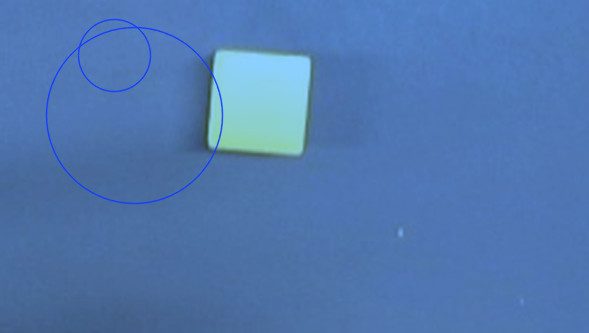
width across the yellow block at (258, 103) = 5.3 centimetres
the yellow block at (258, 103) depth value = 47.7 centimetres
